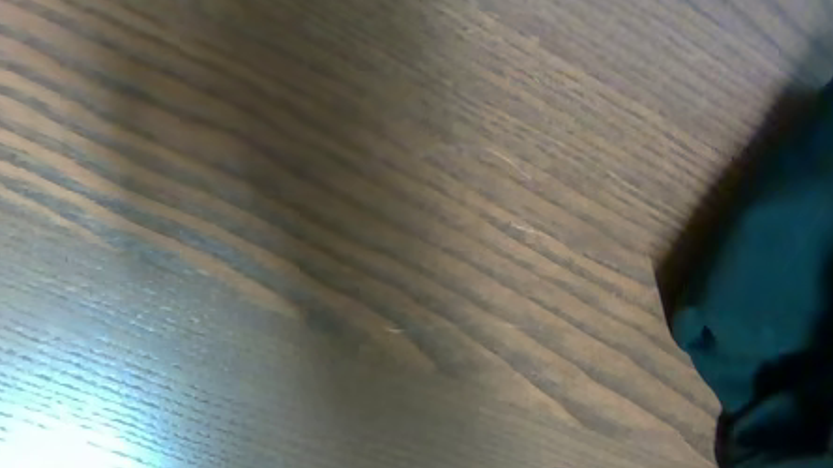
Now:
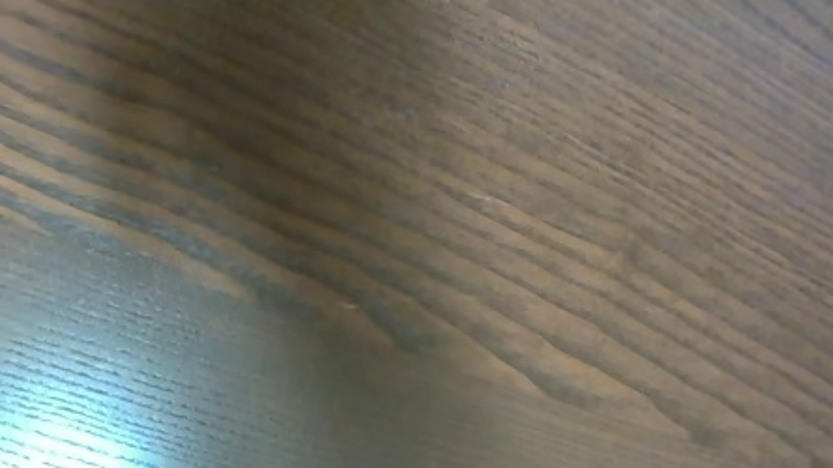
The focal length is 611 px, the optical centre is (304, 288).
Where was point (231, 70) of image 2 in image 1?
[293, 97]
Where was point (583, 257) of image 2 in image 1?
[619, 290]
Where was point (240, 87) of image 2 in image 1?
[301, 114]
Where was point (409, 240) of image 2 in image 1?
[454, 268]
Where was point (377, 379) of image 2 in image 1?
[418, 402]
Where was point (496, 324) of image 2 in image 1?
[534, 353]
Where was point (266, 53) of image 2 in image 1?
[327, 83]
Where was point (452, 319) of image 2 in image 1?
[492, 346]
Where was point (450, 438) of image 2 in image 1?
[485, 463]
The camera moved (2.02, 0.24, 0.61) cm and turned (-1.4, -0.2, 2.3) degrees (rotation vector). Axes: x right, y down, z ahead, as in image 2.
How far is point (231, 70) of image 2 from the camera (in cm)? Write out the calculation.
Match in image 1: (293, 97)
Lens distortion: small
With the camera's turn undone = (293, 97) rotated by (1.4, 0.2, -2.3) degrees = (287, 81)
Shift in x = 287 - 231 = 56 px
Pixels from centre = 287 - 304 = -17 px
Depth = (focal length * move right - pixels from centre * move ahead) / shift = (611 * 2.02 - (-17) * 0.61) / 56 = (1234.22 - (-10.37)) / 56 = 1244.59 / 56 = 22.2 cm
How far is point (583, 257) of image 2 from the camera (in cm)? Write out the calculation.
Match in image 1: (619, 290)
Lens distortion: small
With the camera's turn undone = (619, 290) rotated by (1.4, 0.2, -2.3) degrees = (621, 262)
Shift in x = 621 - 583 = 38 px
Pixels from centre = 621 - 304 = 317 px
Depth = (focal length * move right - pixels from centre * move ahead) / shift = (611 * 2.02 - 317 * 0.61) / 38 = (1234.22 - 193.37) / 38 = 1040.85 / 38 = 27.4 cm
